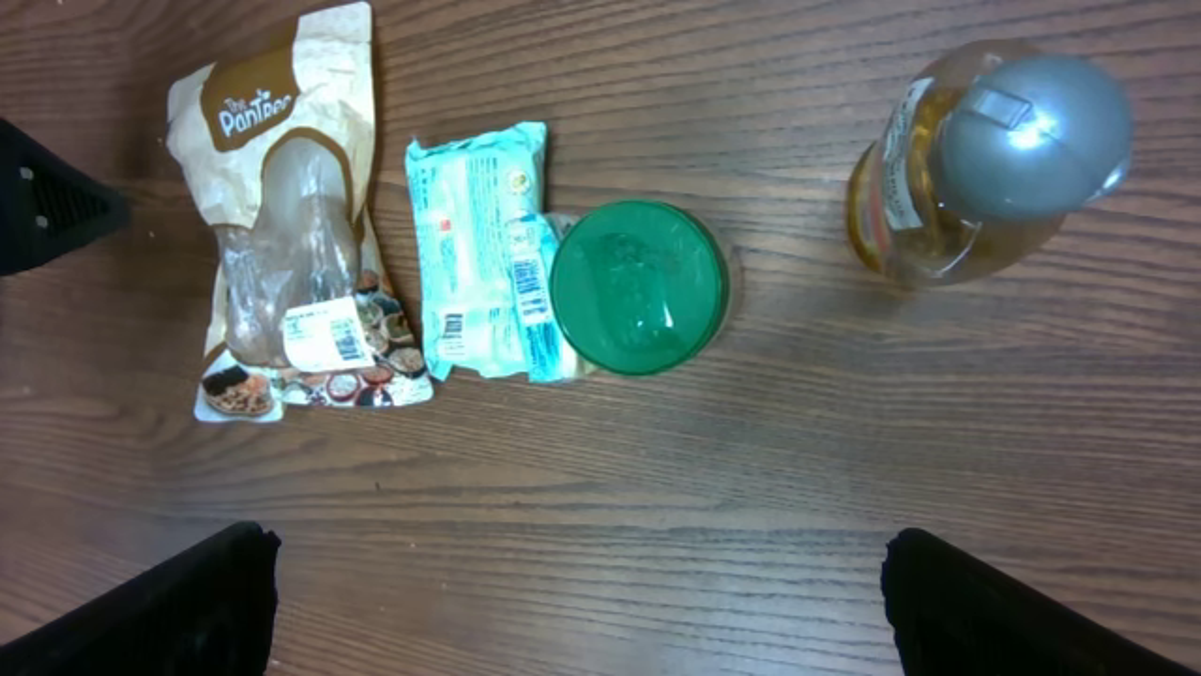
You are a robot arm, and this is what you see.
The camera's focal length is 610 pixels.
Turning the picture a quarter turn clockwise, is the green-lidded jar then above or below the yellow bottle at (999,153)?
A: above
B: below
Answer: A: above
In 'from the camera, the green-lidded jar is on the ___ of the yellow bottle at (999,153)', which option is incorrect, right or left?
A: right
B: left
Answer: A: right
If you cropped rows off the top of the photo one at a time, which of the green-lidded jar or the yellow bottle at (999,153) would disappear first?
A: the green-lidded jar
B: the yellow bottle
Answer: B: the yellow bottle
